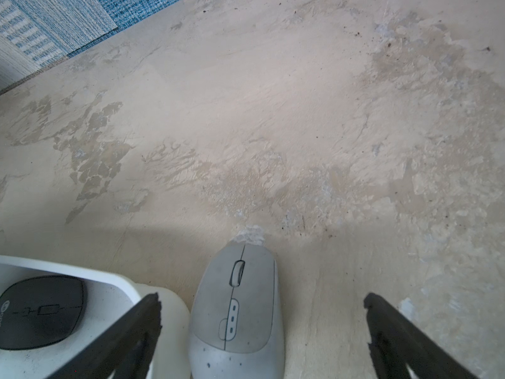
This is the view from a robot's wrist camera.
Input: How far am I from the grey mouse seen at [235, 311], measured at the fingertips?
Output: Around 2.2 in.
